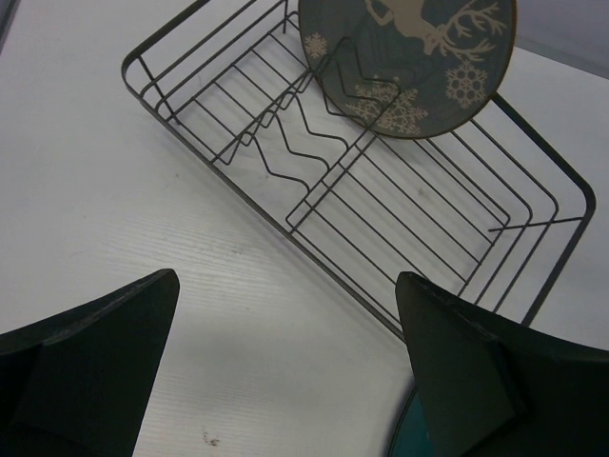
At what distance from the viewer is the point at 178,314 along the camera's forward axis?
1.214 feet

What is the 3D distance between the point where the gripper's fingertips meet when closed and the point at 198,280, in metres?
0.253

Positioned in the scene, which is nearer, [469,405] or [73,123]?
[469,405]

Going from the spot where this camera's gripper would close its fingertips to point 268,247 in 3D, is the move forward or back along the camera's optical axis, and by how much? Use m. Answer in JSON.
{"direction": "forward", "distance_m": 0.252}

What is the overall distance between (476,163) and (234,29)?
33.7 centimetres

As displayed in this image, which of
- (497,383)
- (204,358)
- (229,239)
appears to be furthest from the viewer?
(229,239)

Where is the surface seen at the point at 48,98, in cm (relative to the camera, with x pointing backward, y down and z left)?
(-37.7, -13.9, 25.9)

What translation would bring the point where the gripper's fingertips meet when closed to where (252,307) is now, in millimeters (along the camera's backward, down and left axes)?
(-238, 59, 45)

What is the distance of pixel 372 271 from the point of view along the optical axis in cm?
42.0

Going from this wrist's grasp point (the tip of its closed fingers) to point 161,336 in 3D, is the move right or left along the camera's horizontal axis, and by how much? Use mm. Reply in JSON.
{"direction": "left", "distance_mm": 45}

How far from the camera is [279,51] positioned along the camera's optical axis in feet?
1.412

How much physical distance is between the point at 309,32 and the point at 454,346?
385 millimetres

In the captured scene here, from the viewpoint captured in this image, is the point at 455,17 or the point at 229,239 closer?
the point at 455,17

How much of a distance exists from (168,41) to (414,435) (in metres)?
0.503

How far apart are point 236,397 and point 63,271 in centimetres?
20.8

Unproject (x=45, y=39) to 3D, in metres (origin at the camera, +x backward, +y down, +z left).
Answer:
(-0.386, -0.204, 0.268)

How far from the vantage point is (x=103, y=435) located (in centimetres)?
9.4

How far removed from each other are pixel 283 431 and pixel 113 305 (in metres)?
0.328

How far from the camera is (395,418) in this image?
401 millimetres

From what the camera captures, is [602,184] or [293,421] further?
[602,184]

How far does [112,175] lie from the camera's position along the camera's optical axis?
1.242ft

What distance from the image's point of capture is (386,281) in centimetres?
42.2

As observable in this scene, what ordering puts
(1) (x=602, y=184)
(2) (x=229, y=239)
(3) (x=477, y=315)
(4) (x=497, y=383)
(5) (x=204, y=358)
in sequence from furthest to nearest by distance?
1. (1) (x=602, y=184)
2. (2) (x=229, y=239)
3. (5) (x=204, y=358)
4. (3) (x=477, y=315)
5. (4) (x=497, y=383)

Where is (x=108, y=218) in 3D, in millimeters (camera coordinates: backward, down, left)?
(-371, -16, 193)

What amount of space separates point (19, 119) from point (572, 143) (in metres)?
0.685

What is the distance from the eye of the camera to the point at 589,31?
52.7 centimetres

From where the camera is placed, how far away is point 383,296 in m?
0.418
